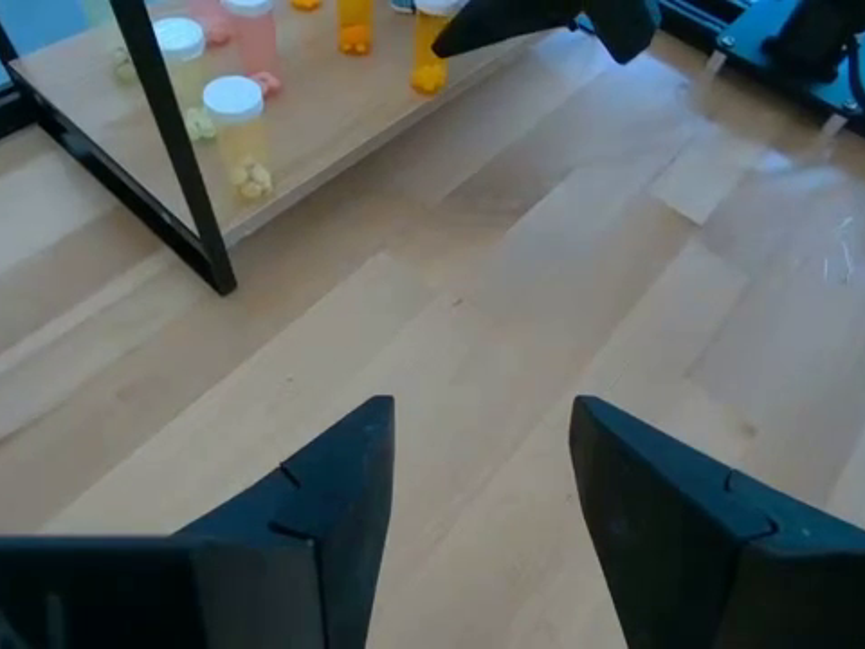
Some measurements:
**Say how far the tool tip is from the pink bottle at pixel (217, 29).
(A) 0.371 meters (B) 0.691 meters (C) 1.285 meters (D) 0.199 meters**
A

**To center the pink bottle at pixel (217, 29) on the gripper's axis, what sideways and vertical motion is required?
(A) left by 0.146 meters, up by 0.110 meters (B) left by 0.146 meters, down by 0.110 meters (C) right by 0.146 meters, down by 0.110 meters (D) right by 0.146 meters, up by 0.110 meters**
A

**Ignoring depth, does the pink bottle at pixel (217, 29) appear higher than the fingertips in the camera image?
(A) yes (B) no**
A

